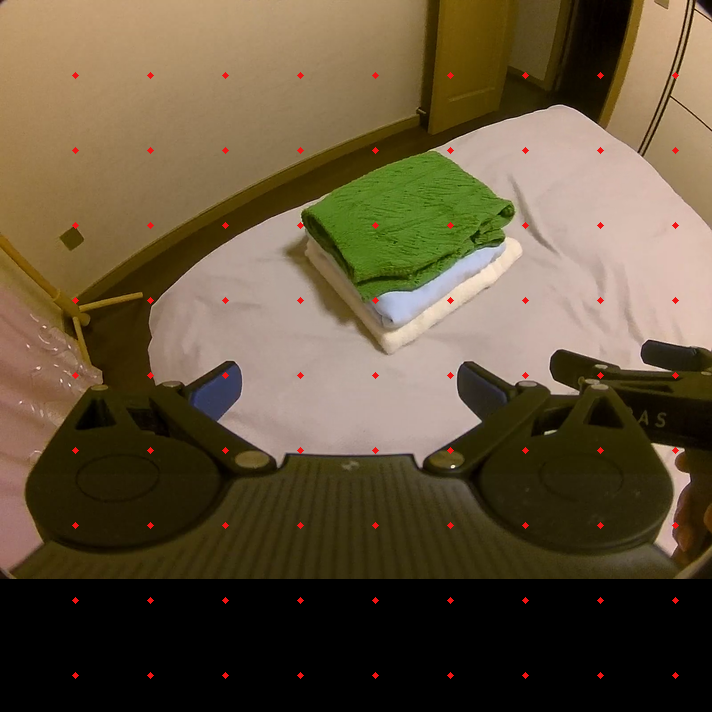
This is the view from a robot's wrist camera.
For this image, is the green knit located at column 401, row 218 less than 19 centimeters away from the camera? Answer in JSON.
{"value": false}
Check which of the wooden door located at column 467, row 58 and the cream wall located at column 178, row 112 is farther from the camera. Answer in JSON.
{"value": "wooden door"}
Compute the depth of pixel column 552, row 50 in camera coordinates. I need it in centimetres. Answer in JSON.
{"value_cm": 200.0}
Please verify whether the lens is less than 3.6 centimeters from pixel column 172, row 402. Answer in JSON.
{"value": false}
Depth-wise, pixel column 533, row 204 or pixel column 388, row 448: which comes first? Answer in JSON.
{"value": "pixel column 388, row 448"}
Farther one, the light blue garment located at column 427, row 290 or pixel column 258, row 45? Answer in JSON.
{"value": "pixel column 258, row 45"}
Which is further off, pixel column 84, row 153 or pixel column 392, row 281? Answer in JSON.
{"value": "pixel column 84, row 153"}
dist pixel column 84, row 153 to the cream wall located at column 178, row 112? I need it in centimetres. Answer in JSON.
{"value_cm": 39.2}
